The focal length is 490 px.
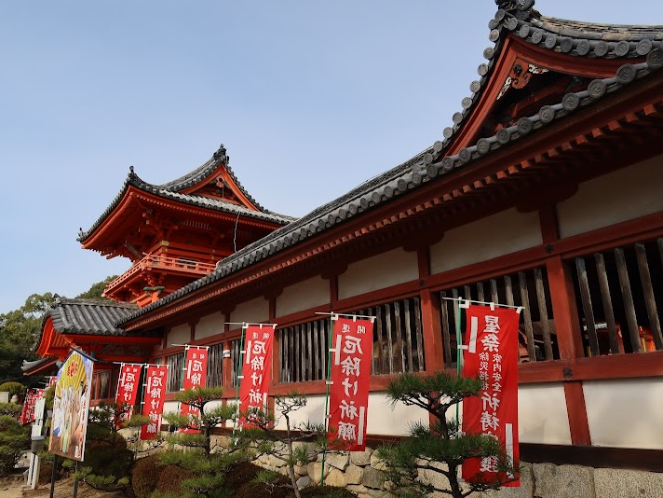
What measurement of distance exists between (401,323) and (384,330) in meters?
0.58

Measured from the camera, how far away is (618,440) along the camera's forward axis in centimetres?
480

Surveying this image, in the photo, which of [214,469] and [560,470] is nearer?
[560,470]

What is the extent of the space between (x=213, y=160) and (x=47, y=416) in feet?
39.4

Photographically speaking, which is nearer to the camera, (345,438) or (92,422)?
(345,438)

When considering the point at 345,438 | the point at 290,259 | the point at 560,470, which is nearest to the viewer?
the point at 560,470

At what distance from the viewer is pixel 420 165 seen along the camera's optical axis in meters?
6.00

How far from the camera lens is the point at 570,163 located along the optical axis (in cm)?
523

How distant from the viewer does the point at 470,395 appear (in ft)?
14.7

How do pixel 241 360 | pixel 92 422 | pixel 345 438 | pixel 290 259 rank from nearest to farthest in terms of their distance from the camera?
pixel 345 438 → pixel 290 259 → pixel 241 360 → pixel 92 422

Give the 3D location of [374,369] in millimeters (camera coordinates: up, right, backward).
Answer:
(-1974, 708, -8056)

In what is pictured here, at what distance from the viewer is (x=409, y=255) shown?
745 cm

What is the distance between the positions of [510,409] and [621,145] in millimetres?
2851

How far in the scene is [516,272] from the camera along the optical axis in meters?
6.06

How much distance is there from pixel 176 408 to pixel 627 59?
43.7 feet

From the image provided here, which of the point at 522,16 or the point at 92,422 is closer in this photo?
the point at 522,16

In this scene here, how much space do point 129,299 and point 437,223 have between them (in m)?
18.7

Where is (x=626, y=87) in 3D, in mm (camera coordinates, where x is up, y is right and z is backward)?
(1301, 2372, -3985)

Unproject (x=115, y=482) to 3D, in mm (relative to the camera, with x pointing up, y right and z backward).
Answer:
(-5566, -5145, -11668)

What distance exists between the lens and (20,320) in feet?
180

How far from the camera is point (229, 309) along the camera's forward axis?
12.0 m

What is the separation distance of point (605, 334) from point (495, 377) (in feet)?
30.9

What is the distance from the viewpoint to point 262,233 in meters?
19.8
